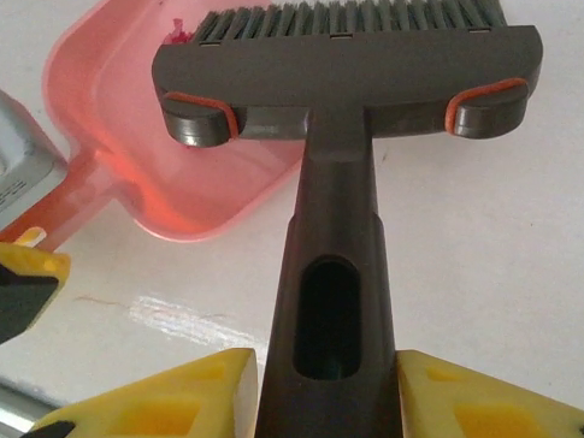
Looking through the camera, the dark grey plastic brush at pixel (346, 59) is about 17.0 cm away.
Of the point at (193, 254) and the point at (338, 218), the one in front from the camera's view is the point at (338, 218).
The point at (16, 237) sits 23.9 cm from the camera.
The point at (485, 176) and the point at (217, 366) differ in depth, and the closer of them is the point at (217, 366).
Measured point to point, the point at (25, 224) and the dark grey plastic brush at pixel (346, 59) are 17.8 cm apart.
